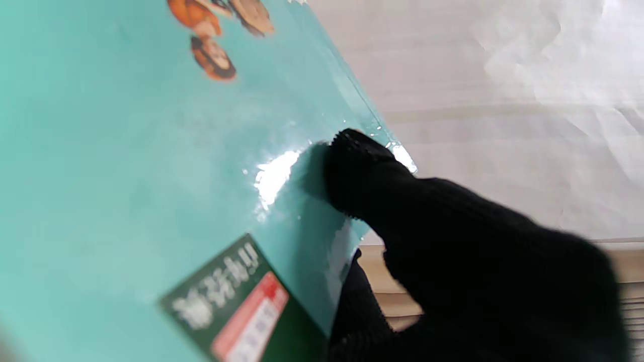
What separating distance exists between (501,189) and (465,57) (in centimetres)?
25.4

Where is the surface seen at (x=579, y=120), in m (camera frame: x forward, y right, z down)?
(0.505, 0.505, -0.112)

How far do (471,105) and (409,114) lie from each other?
0.12 metres

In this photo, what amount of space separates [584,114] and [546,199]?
0.571ft

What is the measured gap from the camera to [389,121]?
510 millimetres

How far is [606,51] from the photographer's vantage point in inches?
19.19

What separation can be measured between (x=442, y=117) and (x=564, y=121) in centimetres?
22.9

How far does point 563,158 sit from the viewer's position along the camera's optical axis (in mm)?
510

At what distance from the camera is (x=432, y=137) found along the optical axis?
1.673 feet

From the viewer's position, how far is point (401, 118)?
50.9cm

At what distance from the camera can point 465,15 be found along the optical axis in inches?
18.92

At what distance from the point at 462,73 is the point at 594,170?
0.32 m

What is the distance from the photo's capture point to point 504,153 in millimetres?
510

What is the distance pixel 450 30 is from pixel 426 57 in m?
0.06

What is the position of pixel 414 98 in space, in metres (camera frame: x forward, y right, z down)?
(0.505, 0.192, -0.150)

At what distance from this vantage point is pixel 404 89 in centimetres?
50.2

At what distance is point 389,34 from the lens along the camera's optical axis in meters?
0.49

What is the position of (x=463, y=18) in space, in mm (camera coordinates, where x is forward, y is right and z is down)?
(481, 271, -285)
